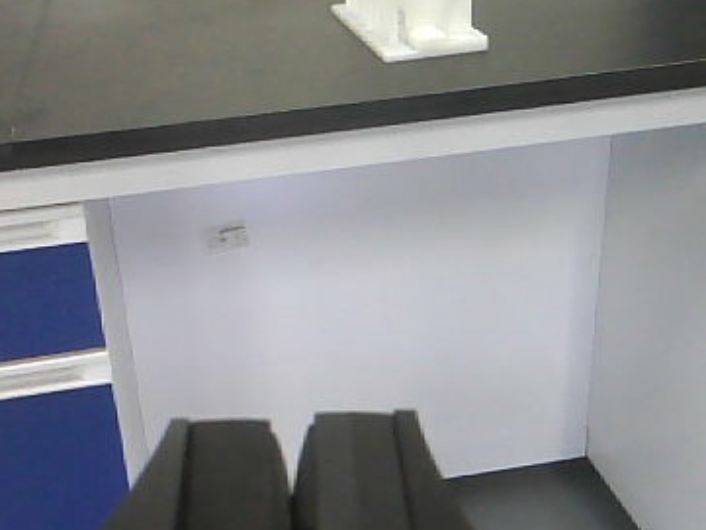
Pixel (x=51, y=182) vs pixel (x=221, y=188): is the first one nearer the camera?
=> yes
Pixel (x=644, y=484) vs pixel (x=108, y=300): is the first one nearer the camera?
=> no
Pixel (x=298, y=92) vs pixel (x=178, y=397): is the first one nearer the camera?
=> yes
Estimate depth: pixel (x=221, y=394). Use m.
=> 1.34 m from the camera.
